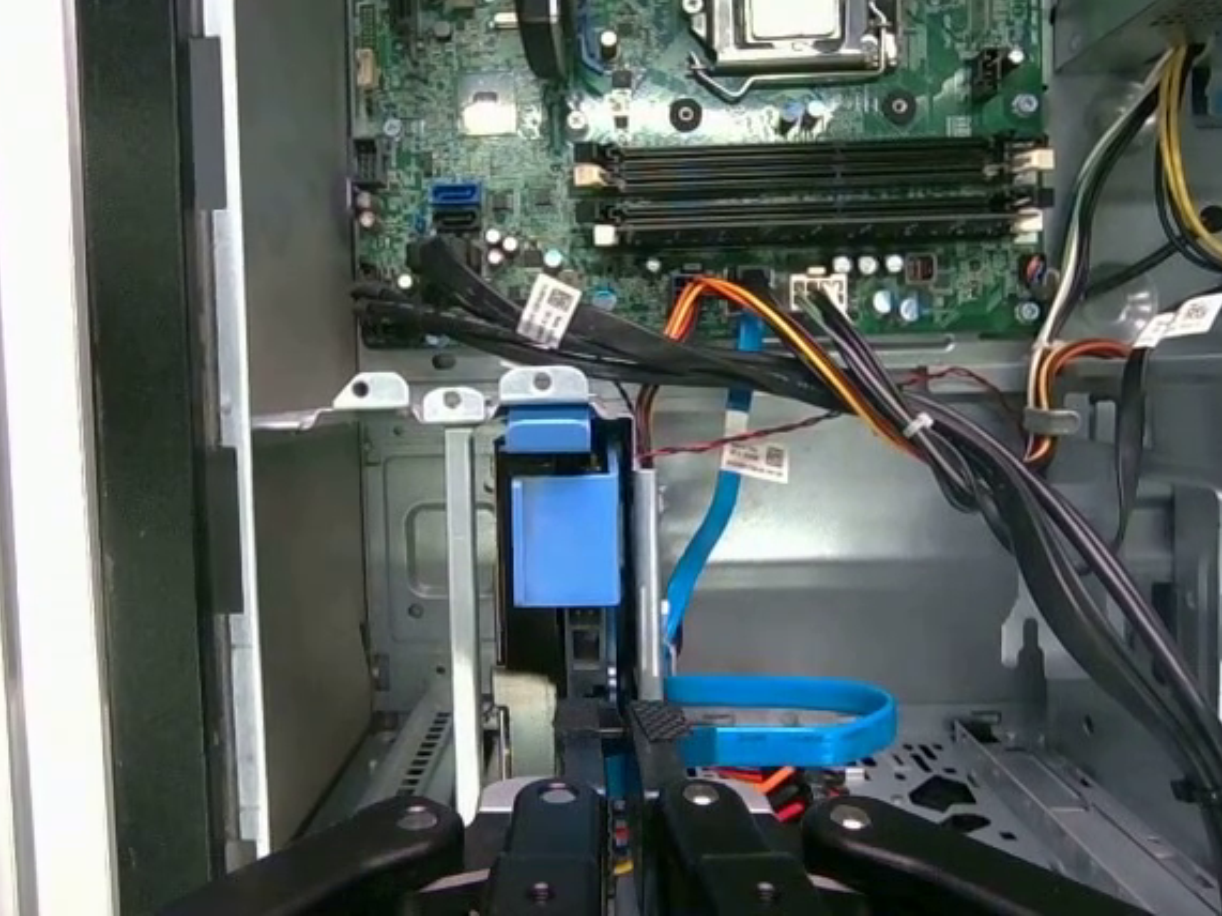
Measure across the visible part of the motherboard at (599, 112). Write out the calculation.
Physical size ≈ 24.5 cm
Endpoints: (356, 112), (1043, 112)
Apparent size = 1043 − 356 = 687 px
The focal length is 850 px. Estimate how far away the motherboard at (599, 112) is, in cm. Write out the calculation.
Depth = focal length × physical size ÷ apparent size = 850 × 24.5 ÷ 687 = 30.3 cm
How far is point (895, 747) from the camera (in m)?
0.31
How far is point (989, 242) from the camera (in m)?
0.30
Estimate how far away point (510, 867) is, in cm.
9.2
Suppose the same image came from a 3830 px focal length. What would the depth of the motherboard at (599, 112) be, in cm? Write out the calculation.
Depth = focal length × physical size ÷ apparent size = 3830 × 24.5 ÷ 687 = 136.6 cm
